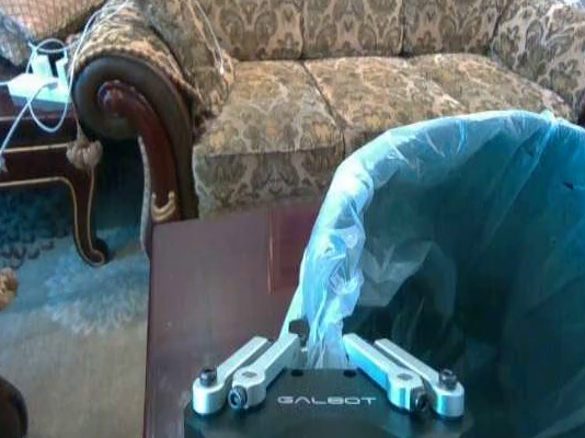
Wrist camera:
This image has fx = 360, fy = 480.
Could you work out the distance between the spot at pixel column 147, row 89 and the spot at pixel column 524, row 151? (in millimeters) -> I'd say 1032 millimeters.
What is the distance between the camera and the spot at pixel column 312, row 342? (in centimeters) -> About 19.3 centimeters.
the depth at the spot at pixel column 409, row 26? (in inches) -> 68.6 inches.
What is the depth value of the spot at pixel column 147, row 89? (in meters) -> The camera is 1.055 meters from the spot at pixel column 147, row 89.
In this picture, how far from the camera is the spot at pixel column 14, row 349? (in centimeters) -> Looks like 118.1 centimeters.
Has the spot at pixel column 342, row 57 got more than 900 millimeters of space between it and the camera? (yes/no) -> Yes.
